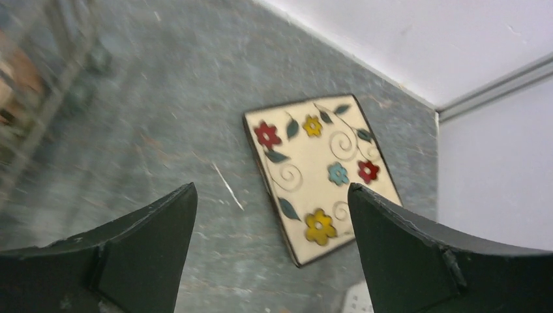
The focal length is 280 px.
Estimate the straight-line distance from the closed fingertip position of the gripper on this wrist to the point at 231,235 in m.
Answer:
0.21

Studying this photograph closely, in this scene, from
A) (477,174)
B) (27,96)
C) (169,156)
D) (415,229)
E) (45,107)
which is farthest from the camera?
(477,174)

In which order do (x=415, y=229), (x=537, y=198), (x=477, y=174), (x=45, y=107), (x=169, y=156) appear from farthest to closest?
(x=477, y=174) > (x=537, y=198) > (x=169, y=156) > (x=45, y=107) > (x=415, y=229)

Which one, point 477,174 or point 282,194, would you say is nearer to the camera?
point 282,194

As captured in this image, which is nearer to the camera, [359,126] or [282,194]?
[282,194]

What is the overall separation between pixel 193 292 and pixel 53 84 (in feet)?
0.81

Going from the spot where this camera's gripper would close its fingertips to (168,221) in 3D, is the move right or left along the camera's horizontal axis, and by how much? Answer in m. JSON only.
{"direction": "left", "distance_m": 0.040}

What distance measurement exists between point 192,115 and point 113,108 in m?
0.09

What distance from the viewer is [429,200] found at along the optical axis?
499mm

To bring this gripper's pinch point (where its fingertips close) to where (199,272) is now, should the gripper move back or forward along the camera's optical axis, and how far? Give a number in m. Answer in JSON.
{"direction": "forward", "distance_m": 0.161}

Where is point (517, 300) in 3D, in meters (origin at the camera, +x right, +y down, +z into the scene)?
(0.044, 0.026, 0.050)

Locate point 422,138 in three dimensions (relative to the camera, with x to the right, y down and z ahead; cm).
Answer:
(28.4, -3.7, 54.2)

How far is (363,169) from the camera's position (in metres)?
0.44

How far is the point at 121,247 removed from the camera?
77 millimetres

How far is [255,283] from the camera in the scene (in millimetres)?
332

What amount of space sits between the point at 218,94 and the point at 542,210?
0.49 metres

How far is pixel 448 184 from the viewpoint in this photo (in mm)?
534

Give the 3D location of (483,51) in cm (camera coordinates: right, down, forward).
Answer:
(35.8, -18.2, 47.9)

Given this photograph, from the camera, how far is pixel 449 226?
19.77 inches

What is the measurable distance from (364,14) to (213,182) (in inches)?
14.80

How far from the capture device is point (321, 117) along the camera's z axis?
0.43 meters

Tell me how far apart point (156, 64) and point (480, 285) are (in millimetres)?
389

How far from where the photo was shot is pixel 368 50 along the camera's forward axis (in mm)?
530

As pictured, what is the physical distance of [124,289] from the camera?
0.258 ft

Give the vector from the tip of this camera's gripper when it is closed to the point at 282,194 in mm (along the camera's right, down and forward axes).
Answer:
(11, 31, 217)

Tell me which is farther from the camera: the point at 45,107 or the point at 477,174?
the point at 477,174

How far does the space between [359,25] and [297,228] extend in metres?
0.37
